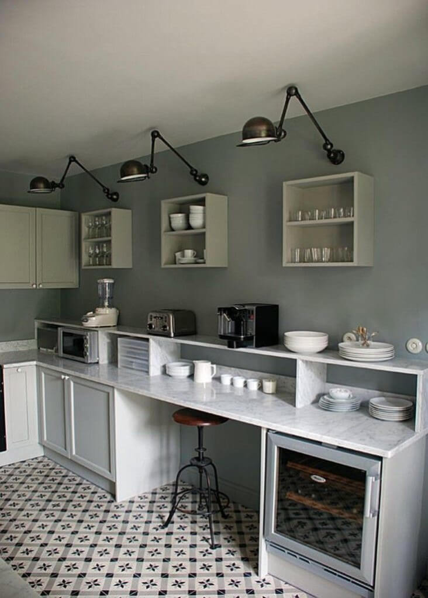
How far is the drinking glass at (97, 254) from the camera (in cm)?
439.1
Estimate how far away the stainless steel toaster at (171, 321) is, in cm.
354.9
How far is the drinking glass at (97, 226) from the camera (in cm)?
436.3
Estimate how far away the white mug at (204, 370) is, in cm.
337.3
